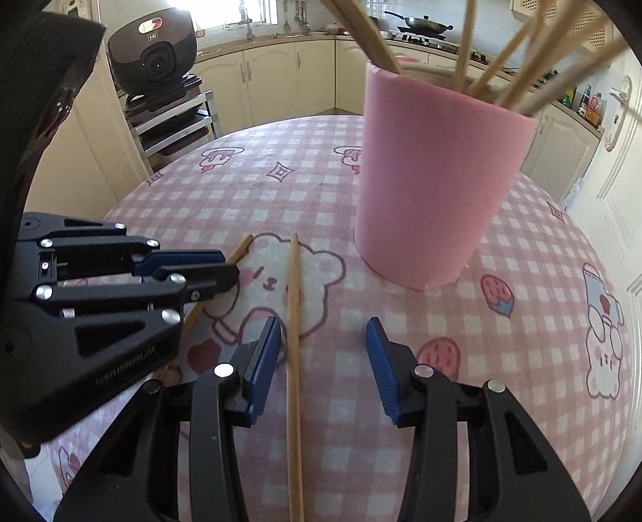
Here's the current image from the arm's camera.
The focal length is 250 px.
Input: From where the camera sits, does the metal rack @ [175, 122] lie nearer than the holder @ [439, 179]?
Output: No
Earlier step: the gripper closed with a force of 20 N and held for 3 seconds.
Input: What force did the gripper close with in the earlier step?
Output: 20 N
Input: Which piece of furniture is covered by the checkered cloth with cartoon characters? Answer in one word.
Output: Table
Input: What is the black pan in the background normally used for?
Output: It is normally used for cooking or frying food.
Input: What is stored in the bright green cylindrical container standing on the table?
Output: The container is pink, not green; it holds sticks.
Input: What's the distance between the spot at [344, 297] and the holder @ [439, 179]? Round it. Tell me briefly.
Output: Measured in 3D, the distance from the spot at [344, 297] to the holder @ [439, 179] is 8 cm.
